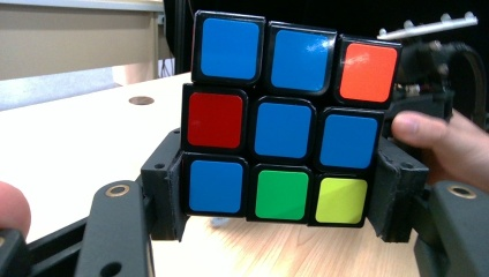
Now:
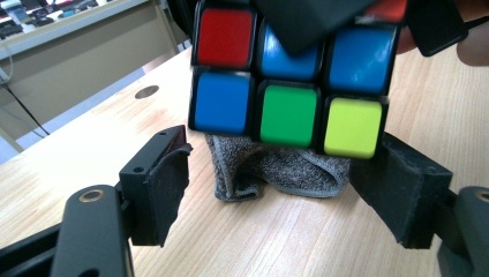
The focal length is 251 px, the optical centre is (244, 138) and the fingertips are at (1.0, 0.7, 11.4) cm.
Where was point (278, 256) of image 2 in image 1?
[269, 273]
